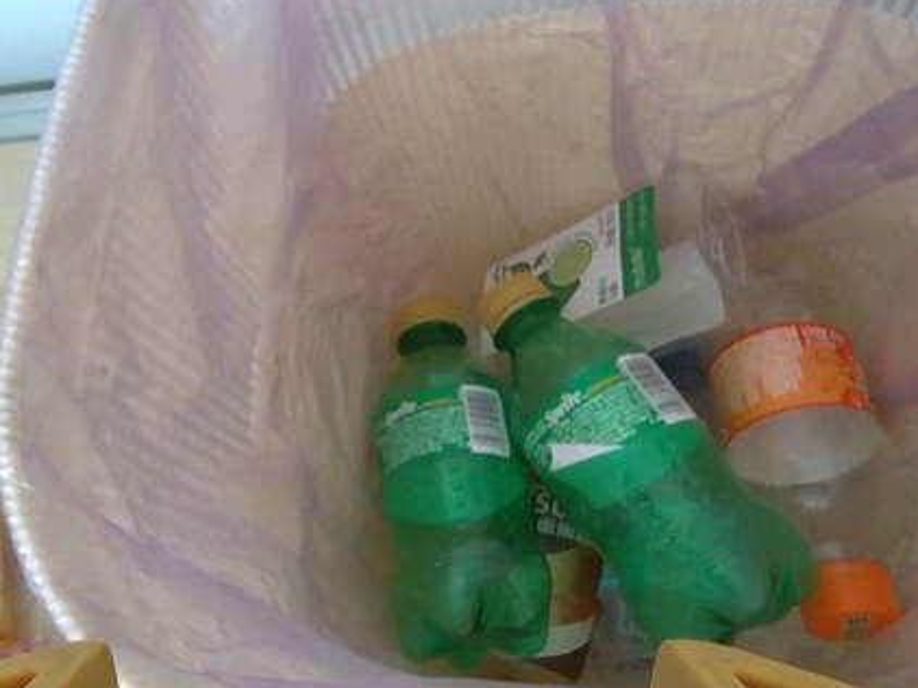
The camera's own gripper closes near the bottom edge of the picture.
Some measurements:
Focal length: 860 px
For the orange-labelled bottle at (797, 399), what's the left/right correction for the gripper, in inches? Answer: The lateral shift required before the jaws line up with the orange-labelled bottle at (797, 399) is 6.0 in right.
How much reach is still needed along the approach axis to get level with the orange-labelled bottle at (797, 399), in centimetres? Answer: The along-axis distance from the fingertips to the orange-labelled bottle at (797, 399) works out to 21.4 cm.
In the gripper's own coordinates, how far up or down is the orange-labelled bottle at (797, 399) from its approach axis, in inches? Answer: The up/down move of the end effector in its own frame that lines it up with the orange-labelled bottle at (797, 399) is 3.2 in down.
